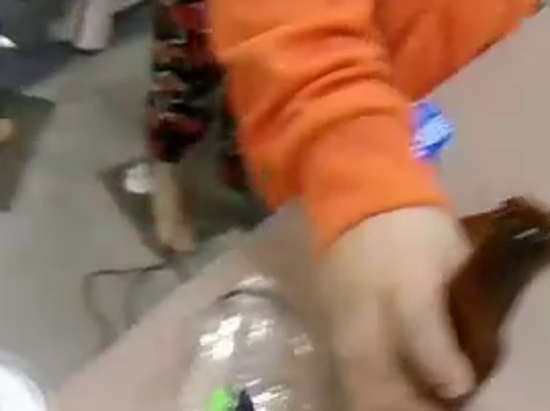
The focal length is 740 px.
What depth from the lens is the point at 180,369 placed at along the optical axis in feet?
1.387

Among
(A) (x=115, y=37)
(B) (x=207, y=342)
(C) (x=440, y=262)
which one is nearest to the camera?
(C) (x=440, y=262)

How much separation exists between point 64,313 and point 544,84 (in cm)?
104.2

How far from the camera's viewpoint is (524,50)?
0.777m

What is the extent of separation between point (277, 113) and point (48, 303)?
1.124 m

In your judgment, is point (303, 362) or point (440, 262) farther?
point (303, 362)

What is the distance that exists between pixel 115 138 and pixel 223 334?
140.1cm

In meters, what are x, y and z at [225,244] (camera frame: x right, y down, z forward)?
(-0.108, 0.084, 1.617)

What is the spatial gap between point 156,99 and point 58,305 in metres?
0.454

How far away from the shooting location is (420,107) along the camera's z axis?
0.567m

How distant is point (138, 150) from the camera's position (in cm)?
176.5

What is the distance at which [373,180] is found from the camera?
1.285ft

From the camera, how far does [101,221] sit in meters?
1.595

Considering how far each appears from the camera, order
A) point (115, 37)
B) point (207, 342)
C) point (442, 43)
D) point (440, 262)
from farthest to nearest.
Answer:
point (115, 37), point (442, 43), point (207, 342), point (440, 262)

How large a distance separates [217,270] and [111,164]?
129.2 centimetres

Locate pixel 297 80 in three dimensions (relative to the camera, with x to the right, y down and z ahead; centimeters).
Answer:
(1.2, -7.1, 42.0)

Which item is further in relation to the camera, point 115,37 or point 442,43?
point 115,37

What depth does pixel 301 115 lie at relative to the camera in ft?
1.373

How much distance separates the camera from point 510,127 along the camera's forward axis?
0.661 m

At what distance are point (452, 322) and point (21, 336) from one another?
1175 millimetres

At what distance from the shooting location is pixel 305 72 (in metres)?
0.420

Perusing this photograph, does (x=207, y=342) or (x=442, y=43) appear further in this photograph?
(x=442, y=43)

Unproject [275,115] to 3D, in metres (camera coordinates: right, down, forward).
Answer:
(-0.001, -0.052, 0.434)
